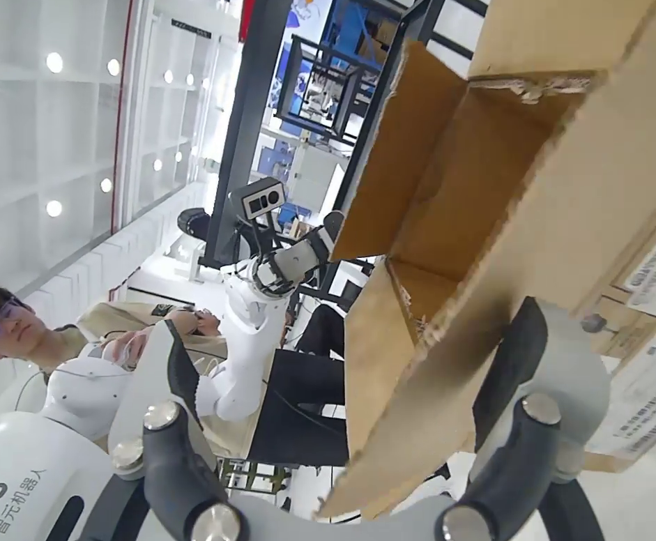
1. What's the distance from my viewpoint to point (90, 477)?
42.4 cm
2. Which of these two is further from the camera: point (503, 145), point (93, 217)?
Point (93, 217)
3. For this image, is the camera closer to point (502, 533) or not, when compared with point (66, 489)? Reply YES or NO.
YES
